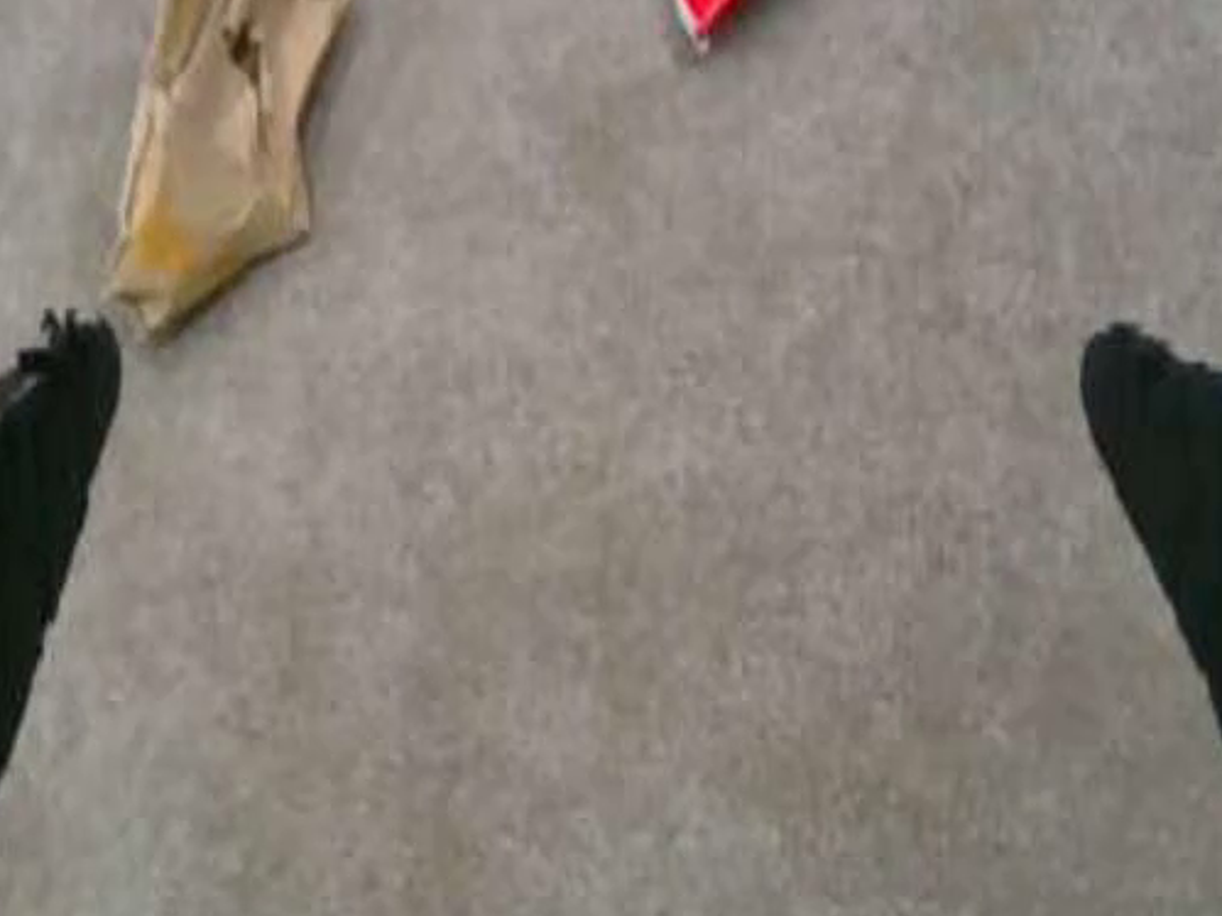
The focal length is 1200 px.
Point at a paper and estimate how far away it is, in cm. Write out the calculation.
Pixel: (216, 199)
Edges: (143, 84), (302, 113)
Span in the image = √((302 - 143)² + (113 - 84)²) = 162 px
Physical span ≈ 7.4 cm
Depth = focal length × physical span / span in the image = 1200 × 7.4 / 162 = 54.8 cm
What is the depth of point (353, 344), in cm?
49.3
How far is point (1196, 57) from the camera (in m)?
0.457
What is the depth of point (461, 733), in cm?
39.3
